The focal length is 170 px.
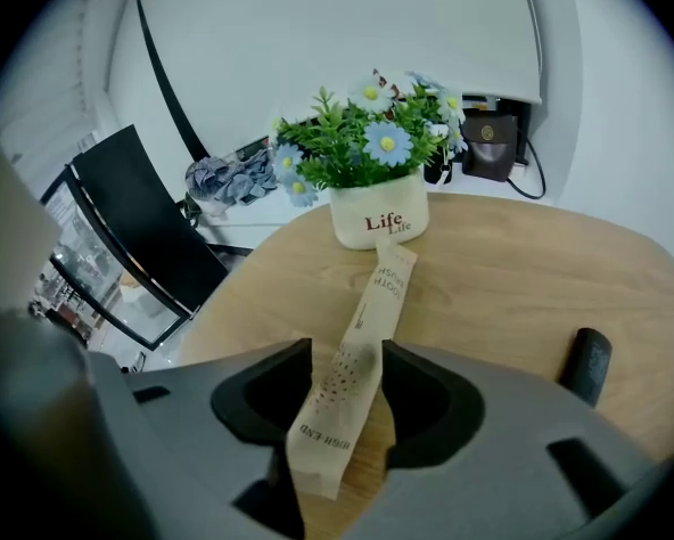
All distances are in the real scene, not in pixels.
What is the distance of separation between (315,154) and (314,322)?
15.3 centimetres

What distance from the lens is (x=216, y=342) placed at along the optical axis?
6.77 inches

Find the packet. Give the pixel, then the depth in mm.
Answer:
(355, 369), 106 mm

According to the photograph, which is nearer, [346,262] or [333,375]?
[333,375]

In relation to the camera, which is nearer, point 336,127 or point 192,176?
point 336,127

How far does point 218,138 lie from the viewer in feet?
2.477

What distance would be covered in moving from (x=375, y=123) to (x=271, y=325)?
0.660 ft

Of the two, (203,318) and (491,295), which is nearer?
(491,295)

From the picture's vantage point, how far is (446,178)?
0.383 m

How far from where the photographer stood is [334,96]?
1.301 feet

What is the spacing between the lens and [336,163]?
0.438 feet

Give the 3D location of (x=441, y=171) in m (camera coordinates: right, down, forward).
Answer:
(0.277, -0.259, 0.370)

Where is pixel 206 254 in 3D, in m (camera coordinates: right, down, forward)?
(-0.799, -0.082, 0.917)

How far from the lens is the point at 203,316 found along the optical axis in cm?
20.8

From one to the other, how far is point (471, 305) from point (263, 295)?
22.1cm

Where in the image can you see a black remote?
(584, 365)

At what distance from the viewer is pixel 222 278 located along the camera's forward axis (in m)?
1.025

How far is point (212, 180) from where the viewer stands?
0.668m

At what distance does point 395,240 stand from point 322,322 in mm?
119
